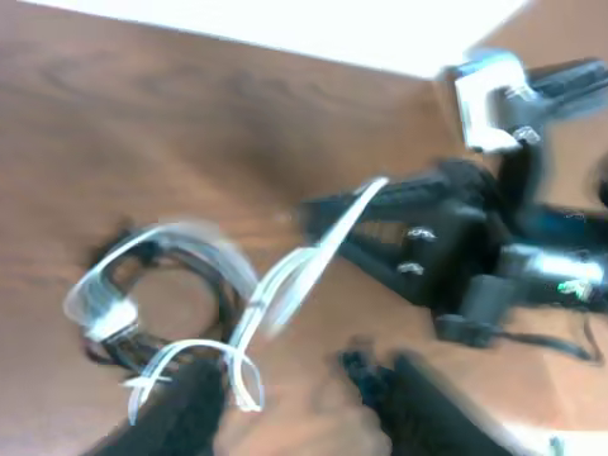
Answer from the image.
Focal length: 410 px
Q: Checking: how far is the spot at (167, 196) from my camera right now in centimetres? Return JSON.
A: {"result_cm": 50.1}
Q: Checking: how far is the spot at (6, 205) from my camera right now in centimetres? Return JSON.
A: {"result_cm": 40.0}
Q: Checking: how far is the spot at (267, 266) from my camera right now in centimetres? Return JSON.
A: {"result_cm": 54.8}
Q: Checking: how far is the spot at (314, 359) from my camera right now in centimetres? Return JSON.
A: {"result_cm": 54.3}
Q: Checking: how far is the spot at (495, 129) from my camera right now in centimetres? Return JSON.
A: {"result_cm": 18.4}
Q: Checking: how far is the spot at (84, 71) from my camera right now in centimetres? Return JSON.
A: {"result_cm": 49.2}
